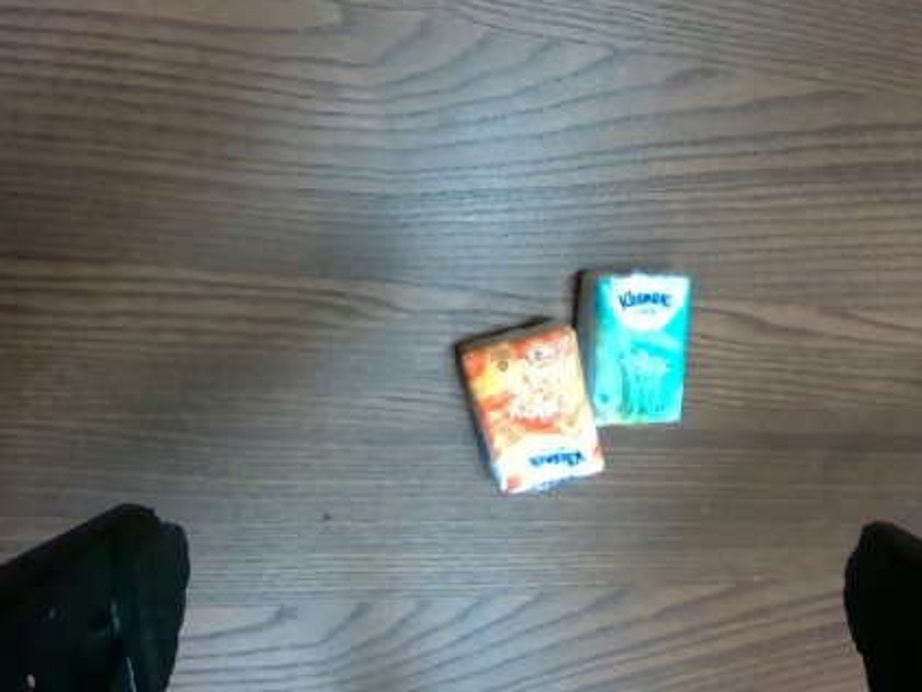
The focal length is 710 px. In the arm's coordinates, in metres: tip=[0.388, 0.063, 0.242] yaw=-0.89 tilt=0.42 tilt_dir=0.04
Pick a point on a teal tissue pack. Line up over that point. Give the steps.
Teal tissue pack: pixel (631, 305)
Going straight down, the gripper lands at: (372, 306)
Error right in the image: about 0.118 m
Error up in the image: about 0.002 m
Image right, in the arm's axes = (cos(yaw), sin(yaw)) = (cos(-0.89), sin(-0.89)) = (0.629, -0.777)
Image up, in the arm's axes = (-sin(yaw), cos(yaw)) = (0.777, 0.629)
Move = error right * image right + error up * image up = 0.118 * (0.629, -0.777) + 0.002 * (0.777, 0.629) = (0.076, -0.090) m
Goal = tip + move = (0.388, 0.063) + (0.076, -0.090) = (0.464, -0.027) m
Distance to move = sqrt(0.076^2 + (-0.090)^2) = 0.118 m
Lined up before the move (within 0.02 m)? 0.118 >= 0.02, so no
